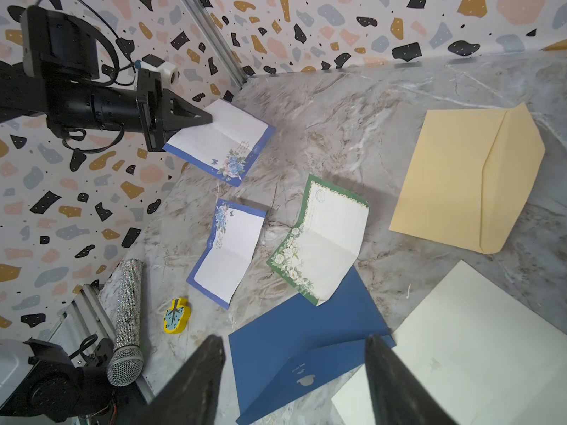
<question>Tearing strips off a print of this image starting at its bottom, which of the cream paper envelope located at x=501, y=369 or the yellow envelope located at x=478, y=155 is torn away first?</question>
<answer>the cream paper envelope</answer>
<question>Suppose a check flags an error unless the cream paper envelope located at x=501, y=369 sits right of the gripper from the camera's view. Would the check pass?</question>
<answer>yes</answer>
<question>After a quarter turn clockwise of the image, which of the yellow envelope located at x=478, y=155 or the cream paper envelope located at x=501, y=369 lies closer to the right edge?</question>
<answer>the yellow envelope</answer>
<question>Splitting the image down the middle, would the right piece hold less or more of the yellow envelope located at x=478, y=155 than the left piece?</question>
<answer>more</answer>
<question>Under the rule 'ignore the yellow envelope located at x=478, y=155 unless it is the farther of it and the cream paper envelope located at x=501, y=369 from the lens', is the yellow envelope located at x=478, y=155 ignored?</question>
<answer>no</answer>
<question>Should the photographer's focus distance for the cream paper envelope located at x=501, y=369 be set nearer or farther compared with that for the yellow envelope located at x=478, y=155?</question>
<answer>nearer</answer>
